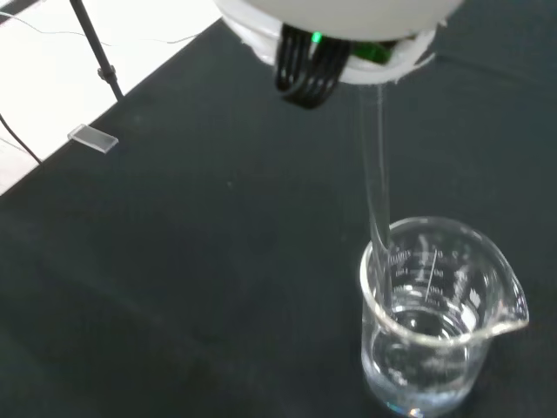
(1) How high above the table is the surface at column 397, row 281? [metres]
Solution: roughly 0.048 m
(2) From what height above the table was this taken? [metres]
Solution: roughly 0.305 m
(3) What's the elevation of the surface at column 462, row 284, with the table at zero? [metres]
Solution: roughly 0.056 m
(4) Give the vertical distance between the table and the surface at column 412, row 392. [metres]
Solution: roughly 0.033 m
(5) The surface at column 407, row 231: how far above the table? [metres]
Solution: roughly 0.091 m
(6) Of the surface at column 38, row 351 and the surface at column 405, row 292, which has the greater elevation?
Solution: the surface at column 405, row 292
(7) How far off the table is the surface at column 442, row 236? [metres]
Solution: roughly 0.087 m
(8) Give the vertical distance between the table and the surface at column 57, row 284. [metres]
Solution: roughly 0.000 m
